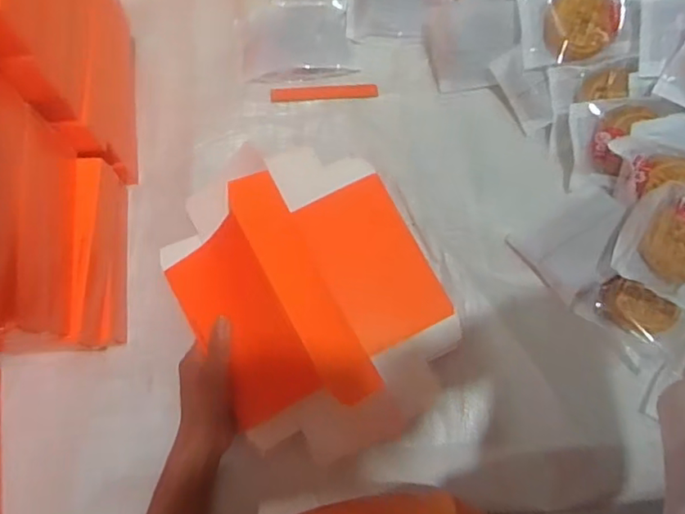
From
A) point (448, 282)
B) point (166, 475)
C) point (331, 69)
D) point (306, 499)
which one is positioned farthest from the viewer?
point (331, 69)

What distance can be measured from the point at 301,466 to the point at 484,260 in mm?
270

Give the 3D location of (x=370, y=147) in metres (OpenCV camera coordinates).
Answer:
(0.030, -0.120, 0.628)

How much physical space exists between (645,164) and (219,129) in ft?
1.424

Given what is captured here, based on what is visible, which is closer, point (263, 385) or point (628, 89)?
point (263, 385)

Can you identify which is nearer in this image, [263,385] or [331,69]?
[263,385]

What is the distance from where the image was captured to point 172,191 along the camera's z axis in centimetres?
60.7

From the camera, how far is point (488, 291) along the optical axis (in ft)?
1.889

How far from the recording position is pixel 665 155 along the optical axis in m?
0.571

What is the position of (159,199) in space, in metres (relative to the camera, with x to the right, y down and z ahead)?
(-0.196, -0.062, 0.606)

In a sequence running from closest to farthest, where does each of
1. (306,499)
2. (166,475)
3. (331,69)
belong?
1. (166,475)
2. (306,499)
3. (331,69)

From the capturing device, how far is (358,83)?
0.652 meters

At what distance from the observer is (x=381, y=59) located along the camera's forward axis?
2.166 feet

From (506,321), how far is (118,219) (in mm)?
396

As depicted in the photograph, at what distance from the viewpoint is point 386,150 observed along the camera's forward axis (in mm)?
626

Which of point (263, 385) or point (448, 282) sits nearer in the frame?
point (263, 385)

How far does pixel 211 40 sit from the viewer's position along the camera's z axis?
65.9 centimetres

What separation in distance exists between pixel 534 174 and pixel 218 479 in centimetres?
43.9

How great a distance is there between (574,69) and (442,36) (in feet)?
0.465

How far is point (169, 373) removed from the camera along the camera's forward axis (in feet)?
1.822

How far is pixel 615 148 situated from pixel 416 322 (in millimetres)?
264

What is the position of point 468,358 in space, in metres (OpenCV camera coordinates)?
(0.121, 0.098, 0.560)

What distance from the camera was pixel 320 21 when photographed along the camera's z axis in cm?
65.6
